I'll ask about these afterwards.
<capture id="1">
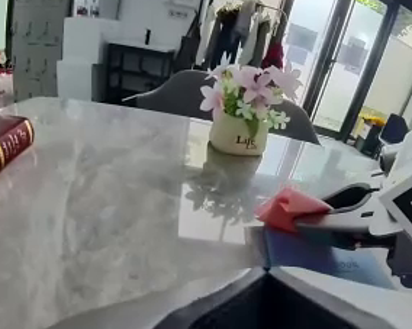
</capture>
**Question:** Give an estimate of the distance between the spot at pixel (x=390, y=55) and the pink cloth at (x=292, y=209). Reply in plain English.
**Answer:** In the real scene, the spot at pixel (x=390, y=55) and the pink cloth at (x=292, y=209) are separated by 155 in, point to point.

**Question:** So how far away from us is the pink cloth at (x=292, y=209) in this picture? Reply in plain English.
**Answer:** The depth of the pink cloth at (x=292, y=209) is 8 in.

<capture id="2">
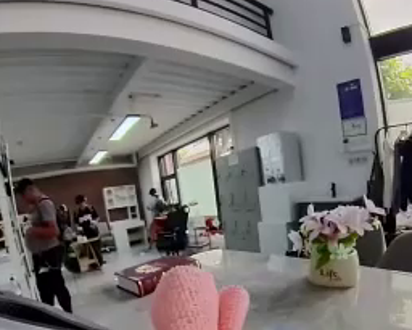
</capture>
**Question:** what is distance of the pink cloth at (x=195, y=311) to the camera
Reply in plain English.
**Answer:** The depth at the pink cloth at (x=195, y=311) is 3 in.

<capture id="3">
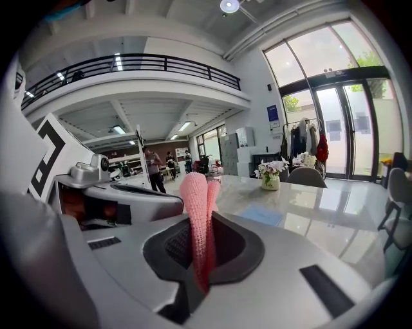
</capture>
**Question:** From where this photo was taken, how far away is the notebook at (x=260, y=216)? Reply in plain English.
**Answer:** The range from the camera to the notebook at (x=260, y=216) is 13 in.

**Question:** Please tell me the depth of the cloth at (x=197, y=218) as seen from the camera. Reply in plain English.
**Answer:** Looking through the camera, the cloth at (x=197, y=218) is about 3 in away.

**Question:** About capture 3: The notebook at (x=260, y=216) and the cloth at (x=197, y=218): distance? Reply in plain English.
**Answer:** Going straight from the notebook at (x=260, y=216) to the cloth at (x=197, y=218) covers 15 in.

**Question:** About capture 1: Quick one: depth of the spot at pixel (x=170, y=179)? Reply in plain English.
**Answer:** The z-distance from the camera to the spot at pixel (x=170, y=179) is 14 in.

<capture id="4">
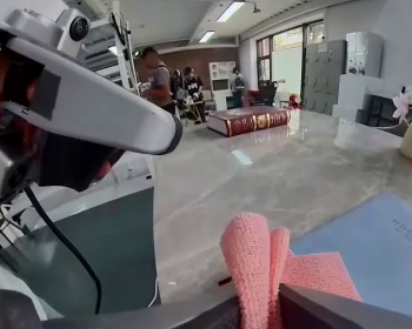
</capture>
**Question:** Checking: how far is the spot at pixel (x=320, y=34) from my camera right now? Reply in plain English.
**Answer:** The spot at pixel (x=320, y=34) is at a depth of 113 in.

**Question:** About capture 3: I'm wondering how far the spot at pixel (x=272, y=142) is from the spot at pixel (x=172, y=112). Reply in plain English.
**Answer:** The real-world distance between the spot at pixel (x=172, y=112) and the spot at pixel (x=272, y=142) is approximately 140 in.

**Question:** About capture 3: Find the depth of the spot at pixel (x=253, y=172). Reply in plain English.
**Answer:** The depth of the spot at pixel (x=253, y=172) is 121 in.

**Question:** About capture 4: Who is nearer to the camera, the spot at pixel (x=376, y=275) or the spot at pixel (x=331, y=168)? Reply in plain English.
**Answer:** Of the spot at pixel (x=376, y=275) and the spot at pixel (x=331, y=168), the lower depth value goes to the spot at pixel (x=376, y=275).

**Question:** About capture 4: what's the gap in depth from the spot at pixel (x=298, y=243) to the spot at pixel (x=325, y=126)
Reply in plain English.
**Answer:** With the spot at pixel (x=298, y=243) set to zero depth, the spot at pixel (x=325, y=126) sits at 14 in.

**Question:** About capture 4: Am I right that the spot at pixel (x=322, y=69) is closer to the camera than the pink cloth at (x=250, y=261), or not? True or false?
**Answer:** False.

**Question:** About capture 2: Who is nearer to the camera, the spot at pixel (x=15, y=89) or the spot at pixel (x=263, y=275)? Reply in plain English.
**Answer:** Of the spot at pixel (x=15, y=89) and the spot at pixel (x=263, y=275), the shallower in depth is the spot at pixel (x=263, y=275).

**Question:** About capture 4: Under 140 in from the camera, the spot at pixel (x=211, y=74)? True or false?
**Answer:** False.

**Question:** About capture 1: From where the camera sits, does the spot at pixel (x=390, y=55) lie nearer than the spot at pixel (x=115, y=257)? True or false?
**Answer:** False.

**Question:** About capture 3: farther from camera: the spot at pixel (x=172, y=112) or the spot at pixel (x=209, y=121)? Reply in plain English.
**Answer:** Measured from the camera, the farther of the spot at pixel (x=172, y=112) and the spot at pixel (x=209, y=121) is the spot at pixel (x=209, y=121).

